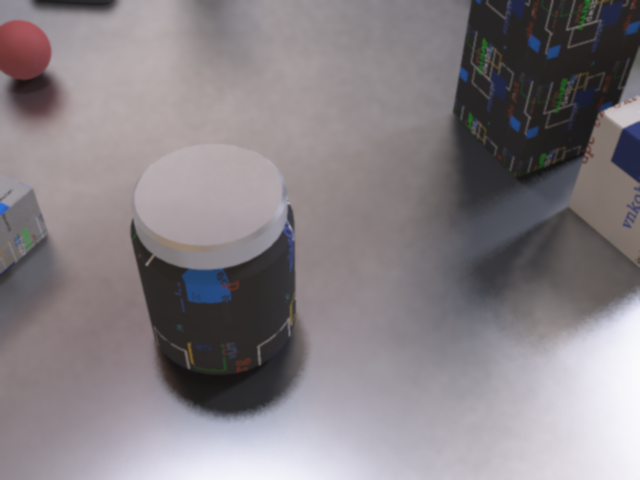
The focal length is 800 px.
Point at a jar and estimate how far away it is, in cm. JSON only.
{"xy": [216, 257], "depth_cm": 33.5}
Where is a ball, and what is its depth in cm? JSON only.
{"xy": [23, 49], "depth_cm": 53.9}
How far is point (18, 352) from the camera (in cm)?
40.8
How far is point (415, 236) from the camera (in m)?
0.467
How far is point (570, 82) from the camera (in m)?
0.462
